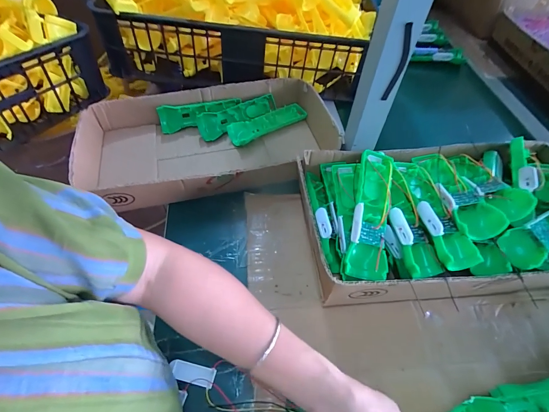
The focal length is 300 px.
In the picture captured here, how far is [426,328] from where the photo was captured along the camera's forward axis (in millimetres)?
397

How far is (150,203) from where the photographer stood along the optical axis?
48.9 cm

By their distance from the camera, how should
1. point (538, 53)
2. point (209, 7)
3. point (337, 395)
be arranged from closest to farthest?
point (337, 395)
point (209, 7)
point (538, 53)

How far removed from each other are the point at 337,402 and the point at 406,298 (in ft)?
0.662

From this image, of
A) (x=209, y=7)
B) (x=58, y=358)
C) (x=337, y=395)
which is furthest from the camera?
(x=209, y=7)

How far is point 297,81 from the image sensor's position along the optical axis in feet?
2.001

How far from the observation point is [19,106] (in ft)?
1.674

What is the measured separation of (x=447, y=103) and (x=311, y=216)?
3.202 feet

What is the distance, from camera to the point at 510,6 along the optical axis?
863 mm

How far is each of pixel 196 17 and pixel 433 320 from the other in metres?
0.624

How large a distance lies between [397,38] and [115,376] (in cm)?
43.2

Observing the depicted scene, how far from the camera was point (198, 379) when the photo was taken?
35.2cm

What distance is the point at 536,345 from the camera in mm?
399

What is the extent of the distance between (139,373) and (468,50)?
108.8cm

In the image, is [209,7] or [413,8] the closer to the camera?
[413,8]

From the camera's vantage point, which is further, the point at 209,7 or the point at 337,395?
the point at 209,7

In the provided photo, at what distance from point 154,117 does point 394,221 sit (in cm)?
48.0

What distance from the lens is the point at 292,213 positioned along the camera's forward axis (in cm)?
49.6

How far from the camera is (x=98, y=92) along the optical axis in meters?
0.625

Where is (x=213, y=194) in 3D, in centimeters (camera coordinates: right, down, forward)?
(-10.2, -1.9, 50.1)

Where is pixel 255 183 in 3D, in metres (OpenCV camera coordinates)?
(-0.031, -0.038, 0.497)

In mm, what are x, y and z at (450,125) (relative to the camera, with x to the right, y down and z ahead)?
(707, -324, 1208)

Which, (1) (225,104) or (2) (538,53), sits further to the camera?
(2) (538,53)
